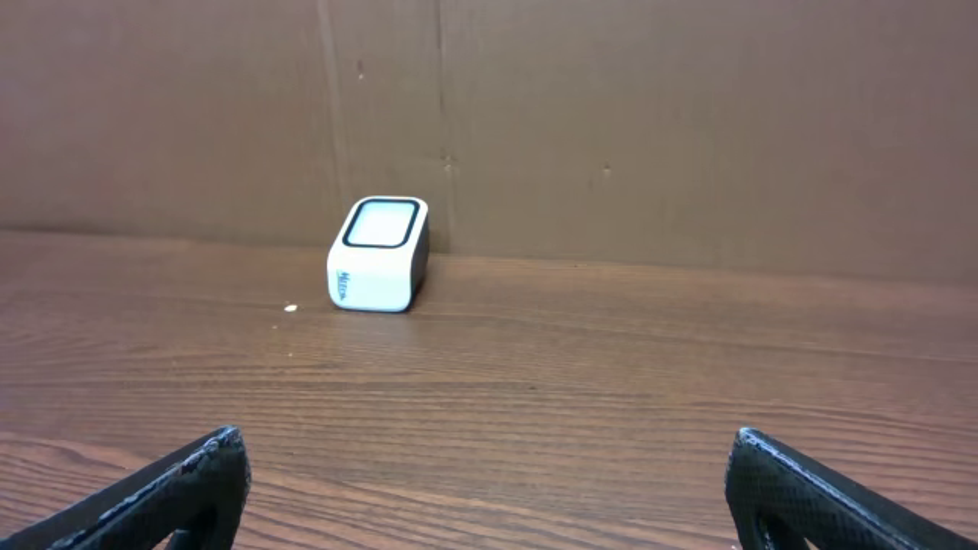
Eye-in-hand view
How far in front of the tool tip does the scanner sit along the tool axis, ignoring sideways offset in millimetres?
396 mm
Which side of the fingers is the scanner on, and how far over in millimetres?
Left by 110 mm
